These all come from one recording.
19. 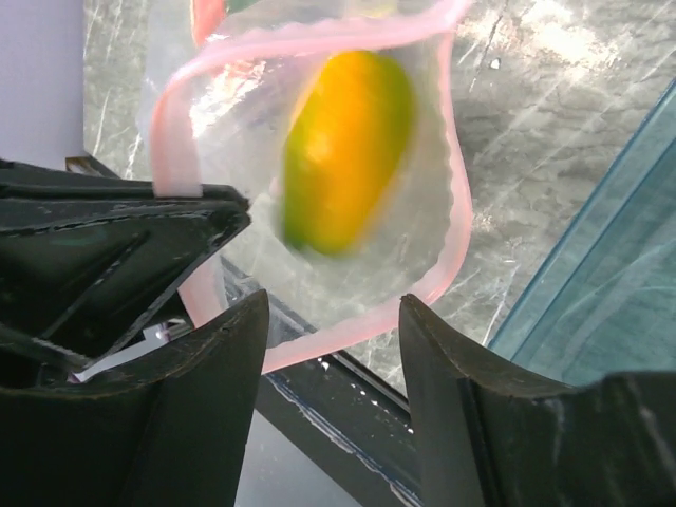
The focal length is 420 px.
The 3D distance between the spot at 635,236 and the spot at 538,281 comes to 59 mm.
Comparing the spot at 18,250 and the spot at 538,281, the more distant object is the spot at 538,281.
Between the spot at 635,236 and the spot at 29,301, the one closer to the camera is the spot at 29,301.
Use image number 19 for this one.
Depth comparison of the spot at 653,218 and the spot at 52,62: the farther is the spot at 52,62.
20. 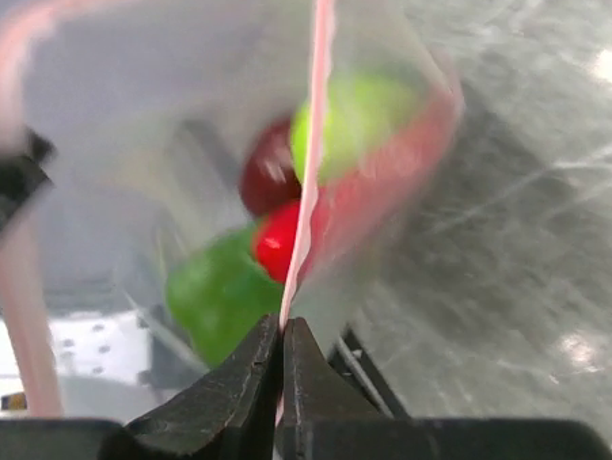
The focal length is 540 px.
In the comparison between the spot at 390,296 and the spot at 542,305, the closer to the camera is the spot at 542,305.
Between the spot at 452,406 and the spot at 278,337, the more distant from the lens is the spot at 452,406.
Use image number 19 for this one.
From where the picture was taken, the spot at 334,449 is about 405 mm away.
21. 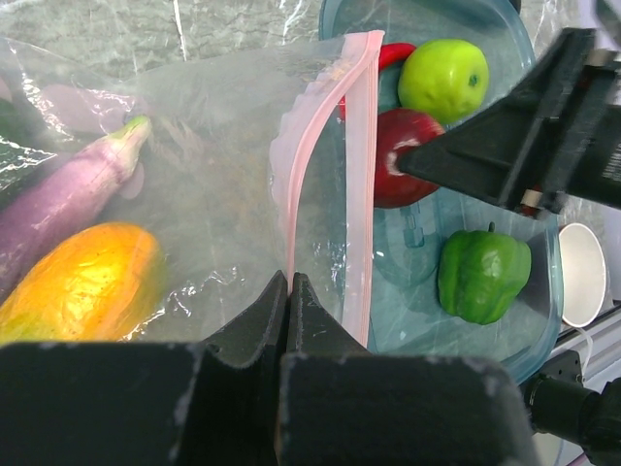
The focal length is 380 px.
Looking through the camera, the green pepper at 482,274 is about 354 mm away.
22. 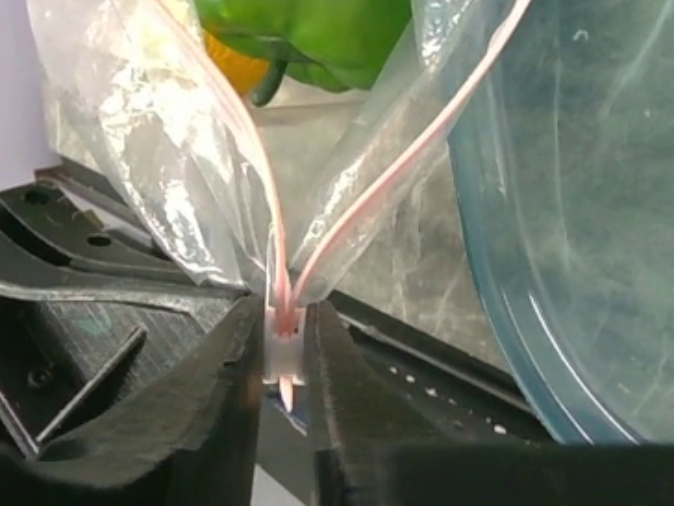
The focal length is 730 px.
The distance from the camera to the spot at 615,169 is 232 mm.
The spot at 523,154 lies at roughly 260 mm from the camera.
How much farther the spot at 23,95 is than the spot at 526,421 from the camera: 423 mm.
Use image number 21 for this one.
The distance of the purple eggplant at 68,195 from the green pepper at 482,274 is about 336 mm.
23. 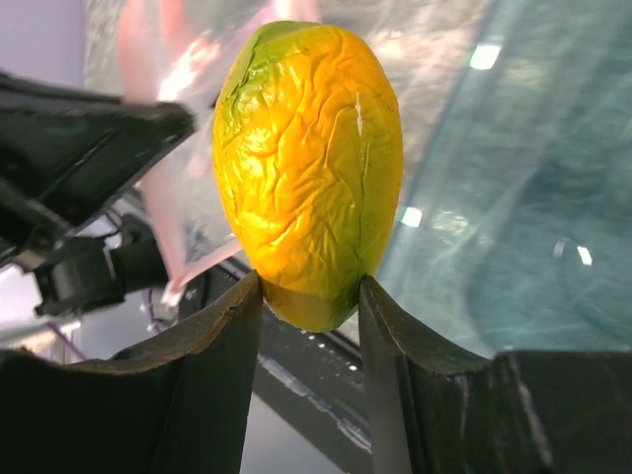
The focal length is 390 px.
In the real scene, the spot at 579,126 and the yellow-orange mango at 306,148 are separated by 203 mm, point to point.
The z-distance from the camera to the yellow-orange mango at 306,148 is 106 mm.
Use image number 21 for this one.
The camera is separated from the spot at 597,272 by 452 mm.
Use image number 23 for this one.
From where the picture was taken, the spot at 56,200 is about 185 mm away.
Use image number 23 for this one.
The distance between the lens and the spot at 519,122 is 248 mm.
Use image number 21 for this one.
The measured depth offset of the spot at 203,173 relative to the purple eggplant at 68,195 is 77 mm.
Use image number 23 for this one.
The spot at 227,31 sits 387 mm from the camera.
